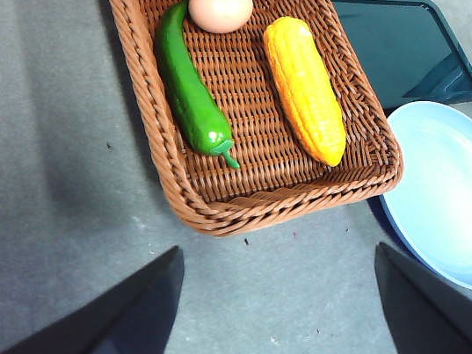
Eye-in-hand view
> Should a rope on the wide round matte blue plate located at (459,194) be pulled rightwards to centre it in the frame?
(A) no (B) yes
(A) no
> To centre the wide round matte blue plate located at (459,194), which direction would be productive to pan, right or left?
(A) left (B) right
(B) right
